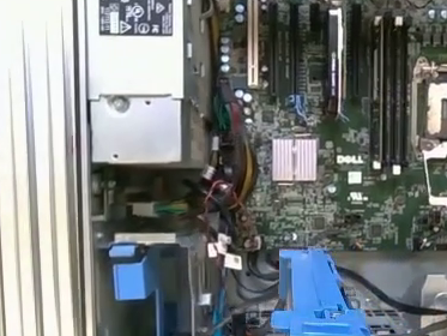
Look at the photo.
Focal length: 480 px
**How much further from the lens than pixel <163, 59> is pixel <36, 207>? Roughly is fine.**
186 millimetres

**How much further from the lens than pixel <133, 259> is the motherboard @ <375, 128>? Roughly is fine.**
115 millimetres

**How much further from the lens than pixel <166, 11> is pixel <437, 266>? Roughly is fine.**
129 millimetres

